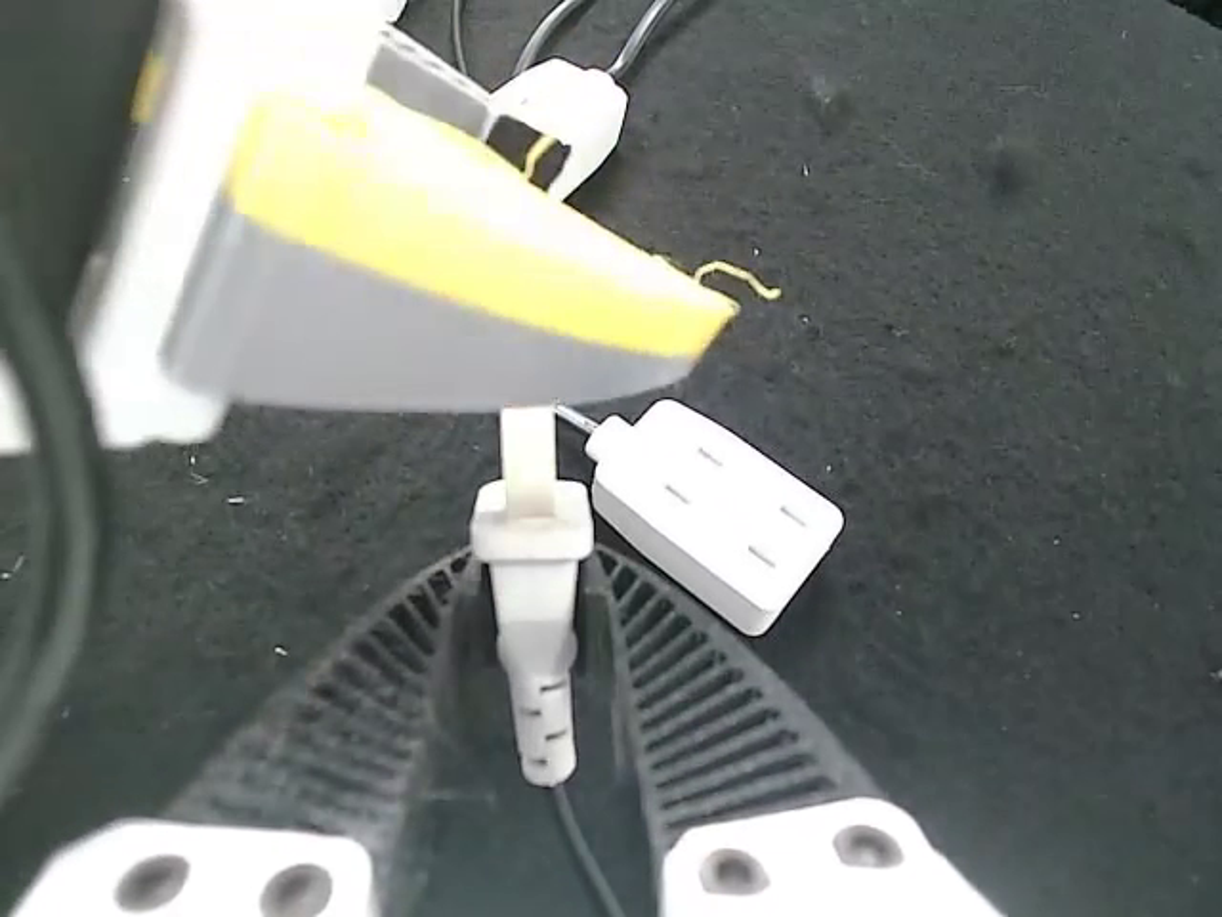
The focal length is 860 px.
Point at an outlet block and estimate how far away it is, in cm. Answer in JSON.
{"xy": [716, 505], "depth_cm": 17.9}
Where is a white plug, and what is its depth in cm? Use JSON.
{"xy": [527, 660], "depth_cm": 12.0}
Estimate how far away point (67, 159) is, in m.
0.056
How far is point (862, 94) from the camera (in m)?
0.281
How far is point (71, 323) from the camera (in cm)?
6.1
